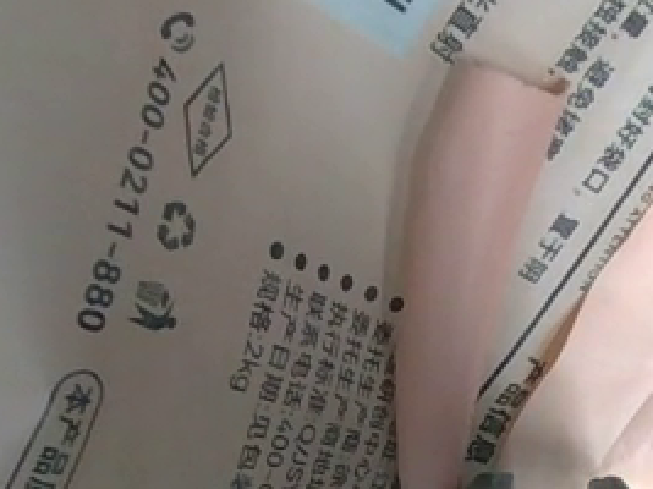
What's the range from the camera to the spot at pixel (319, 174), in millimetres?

Close to 144 millimetres.

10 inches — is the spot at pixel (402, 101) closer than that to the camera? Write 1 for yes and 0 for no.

1

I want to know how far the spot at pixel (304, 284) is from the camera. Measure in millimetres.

Close to 146 millimetres.

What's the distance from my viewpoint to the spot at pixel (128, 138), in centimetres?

I'd say 14.2 centimetres.

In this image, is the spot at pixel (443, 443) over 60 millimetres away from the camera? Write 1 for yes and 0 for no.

1

